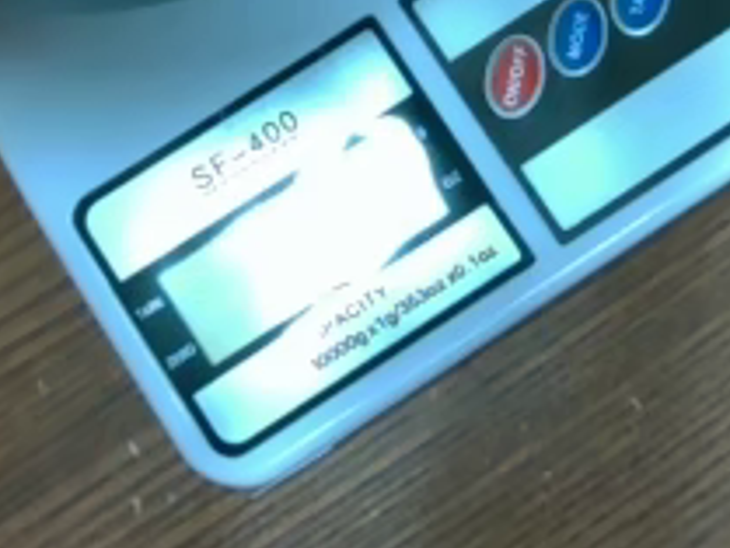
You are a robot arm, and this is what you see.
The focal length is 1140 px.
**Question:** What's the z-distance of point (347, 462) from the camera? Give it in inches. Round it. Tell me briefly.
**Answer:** Around 9in.

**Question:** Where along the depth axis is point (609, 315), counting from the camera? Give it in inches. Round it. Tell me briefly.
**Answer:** Somewhere near 9in.

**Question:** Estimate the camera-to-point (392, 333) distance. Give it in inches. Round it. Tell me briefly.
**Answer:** Looks like 8in.

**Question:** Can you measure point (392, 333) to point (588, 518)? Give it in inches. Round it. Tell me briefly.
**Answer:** About 2in, straight-line.

